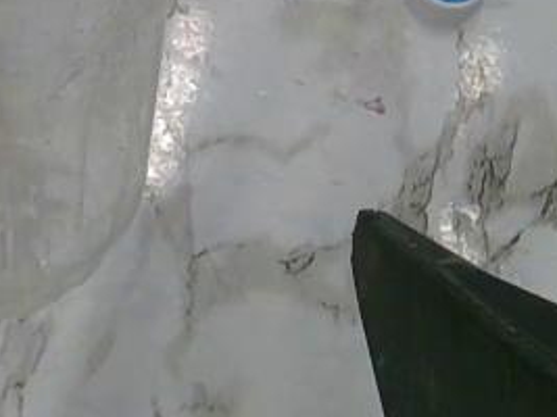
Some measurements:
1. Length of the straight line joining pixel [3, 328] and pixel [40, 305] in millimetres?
16 millimeters
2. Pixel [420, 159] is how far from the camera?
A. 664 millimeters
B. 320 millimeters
B
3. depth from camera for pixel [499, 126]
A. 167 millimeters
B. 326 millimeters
B
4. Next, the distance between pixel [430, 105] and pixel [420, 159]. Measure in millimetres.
23 millimeters
